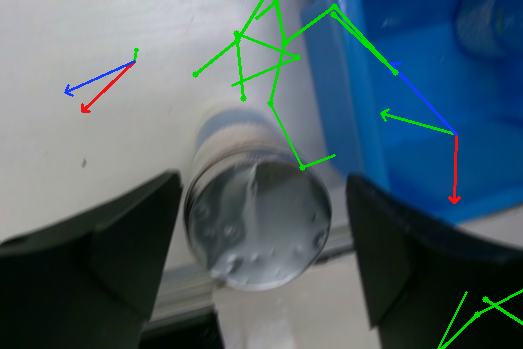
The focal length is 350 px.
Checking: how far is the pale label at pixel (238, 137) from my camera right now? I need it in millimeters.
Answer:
156 mm.
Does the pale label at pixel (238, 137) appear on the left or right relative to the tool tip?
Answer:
Left.
